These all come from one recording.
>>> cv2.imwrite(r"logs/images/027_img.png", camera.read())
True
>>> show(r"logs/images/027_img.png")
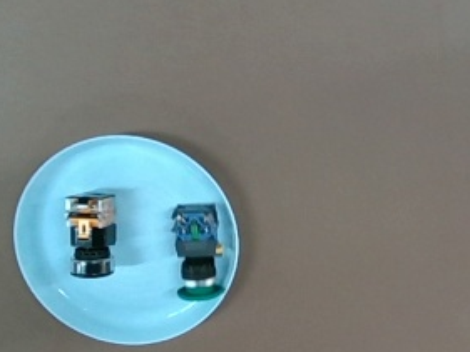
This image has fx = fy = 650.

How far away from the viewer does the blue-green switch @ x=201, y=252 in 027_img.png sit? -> Approx. 21.2 in.
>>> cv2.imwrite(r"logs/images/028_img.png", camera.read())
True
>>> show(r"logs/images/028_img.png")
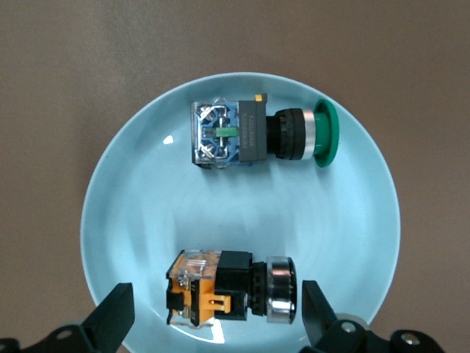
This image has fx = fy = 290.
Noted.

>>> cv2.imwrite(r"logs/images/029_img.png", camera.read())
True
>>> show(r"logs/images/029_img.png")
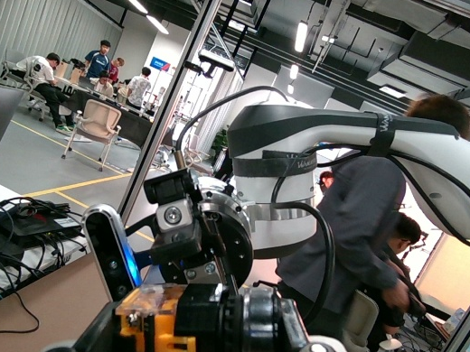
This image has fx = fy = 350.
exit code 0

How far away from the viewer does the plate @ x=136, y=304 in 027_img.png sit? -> Approx. 22.9 in.
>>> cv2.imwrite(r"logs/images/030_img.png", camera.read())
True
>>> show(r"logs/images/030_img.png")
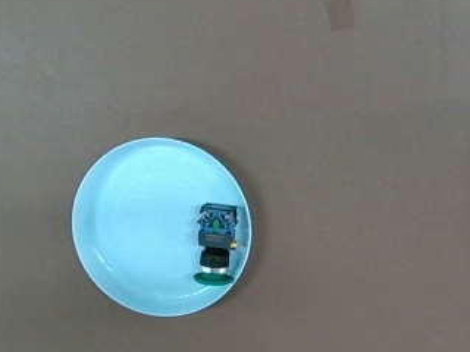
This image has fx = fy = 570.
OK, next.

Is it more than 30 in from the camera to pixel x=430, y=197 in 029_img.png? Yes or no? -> No.
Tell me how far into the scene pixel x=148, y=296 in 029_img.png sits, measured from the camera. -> Approx. 5.7 in.
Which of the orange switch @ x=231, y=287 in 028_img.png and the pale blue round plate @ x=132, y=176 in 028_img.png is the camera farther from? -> The pale blue round plate.
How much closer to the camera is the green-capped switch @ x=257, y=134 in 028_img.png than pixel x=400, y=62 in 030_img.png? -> 15.1 in.
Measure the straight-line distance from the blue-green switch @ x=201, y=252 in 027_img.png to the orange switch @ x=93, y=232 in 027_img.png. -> Approx. 3.4 in.
